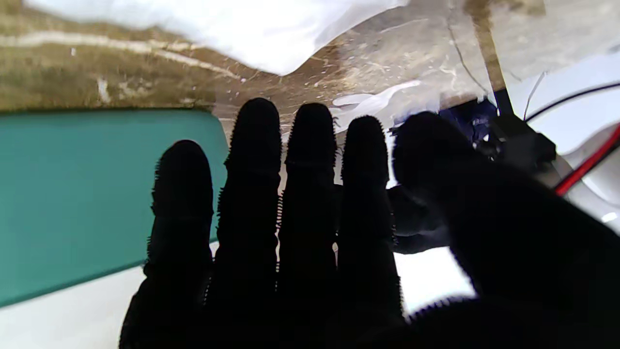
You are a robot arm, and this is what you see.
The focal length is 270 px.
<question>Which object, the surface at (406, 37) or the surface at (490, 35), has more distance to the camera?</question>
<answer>the surface at (490, 35)</answer>
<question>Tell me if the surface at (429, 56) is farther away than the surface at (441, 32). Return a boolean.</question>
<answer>true</answer>
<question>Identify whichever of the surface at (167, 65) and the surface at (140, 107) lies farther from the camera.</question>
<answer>the surface at (140, 107)</answer>
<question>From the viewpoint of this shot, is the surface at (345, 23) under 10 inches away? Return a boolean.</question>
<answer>true</answer>
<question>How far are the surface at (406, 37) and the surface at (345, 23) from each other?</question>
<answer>3.3 inches</answer>
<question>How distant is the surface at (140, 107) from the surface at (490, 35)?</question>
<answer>15.2 inches</answer>
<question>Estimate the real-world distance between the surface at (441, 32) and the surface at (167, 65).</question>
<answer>10.0 inches</answer>
